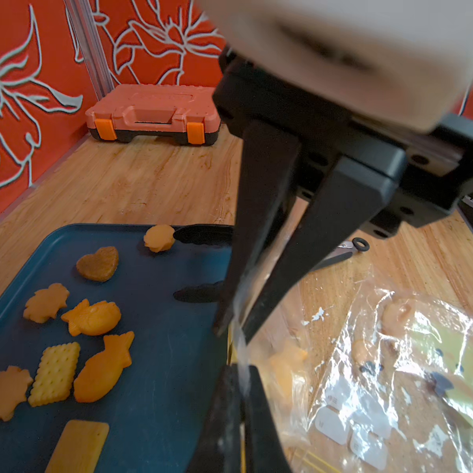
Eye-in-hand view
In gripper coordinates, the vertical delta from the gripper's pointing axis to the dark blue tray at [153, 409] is 149 mm down.
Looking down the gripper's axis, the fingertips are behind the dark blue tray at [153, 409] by 77 mm.
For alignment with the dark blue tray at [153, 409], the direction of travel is left.
